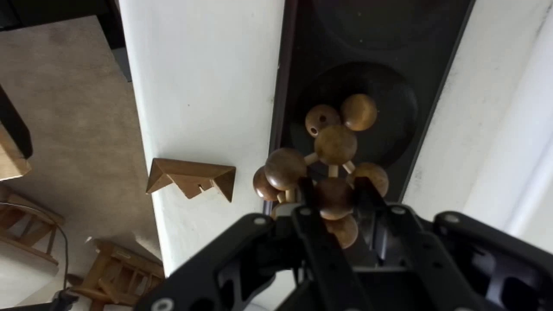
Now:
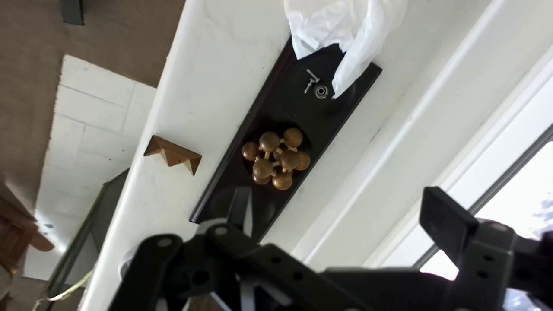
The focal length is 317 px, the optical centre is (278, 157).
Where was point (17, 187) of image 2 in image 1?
[147, 241]
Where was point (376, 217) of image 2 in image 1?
out of view
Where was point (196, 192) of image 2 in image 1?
hidden
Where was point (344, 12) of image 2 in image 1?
out of view
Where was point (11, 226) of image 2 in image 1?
[151, 277]
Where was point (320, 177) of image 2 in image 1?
[448, 142]
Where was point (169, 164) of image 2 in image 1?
[187, 195]
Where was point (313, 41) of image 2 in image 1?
out of view
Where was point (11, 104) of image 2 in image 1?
[117, 170]
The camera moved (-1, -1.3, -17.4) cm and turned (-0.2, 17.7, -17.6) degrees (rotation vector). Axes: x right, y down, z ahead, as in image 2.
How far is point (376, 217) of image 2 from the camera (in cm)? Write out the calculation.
Same point in image 1: out of view, so can't triangulate
Depth: about 40.0 cm
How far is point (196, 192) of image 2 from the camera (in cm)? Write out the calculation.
Same point in image 1: hidden, so can't triangulate
Depth: about 42.7 cm
